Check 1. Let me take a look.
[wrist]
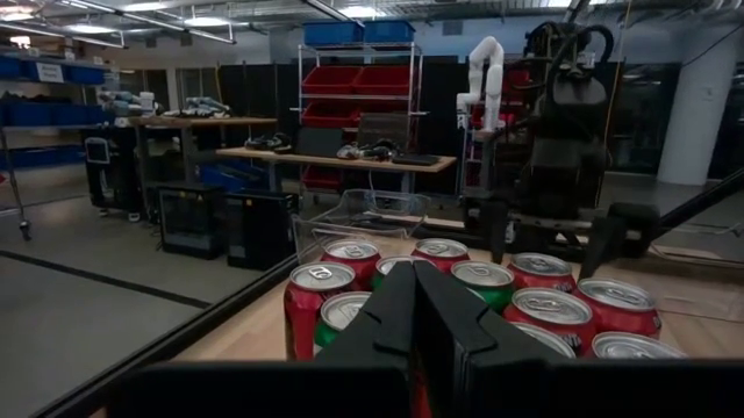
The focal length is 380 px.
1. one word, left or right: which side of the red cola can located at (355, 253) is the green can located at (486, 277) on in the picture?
right
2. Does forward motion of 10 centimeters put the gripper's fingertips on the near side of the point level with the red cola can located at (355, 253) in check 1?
yes
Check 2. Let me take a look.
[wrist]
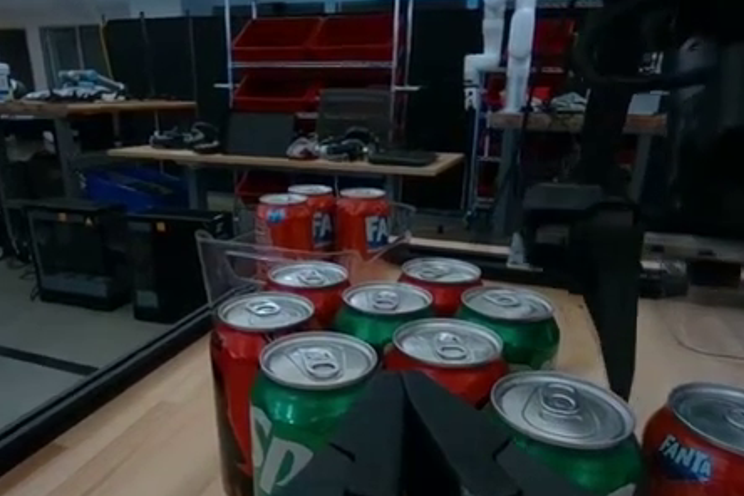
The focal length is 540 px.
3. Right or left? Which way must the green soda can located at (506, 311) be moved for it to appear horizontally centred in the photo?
left
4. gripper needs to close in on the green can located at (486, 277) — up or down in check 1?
down
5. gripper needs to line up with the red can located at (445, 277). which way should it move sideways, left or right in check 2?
right
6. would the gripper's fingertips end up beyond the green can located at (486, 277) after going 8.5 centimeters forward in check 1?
no
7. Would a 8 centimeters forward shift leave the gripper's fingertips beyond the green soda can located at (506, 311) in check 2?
no
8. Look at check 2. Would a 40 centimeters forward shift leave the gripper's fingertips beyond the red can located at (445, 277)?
yes
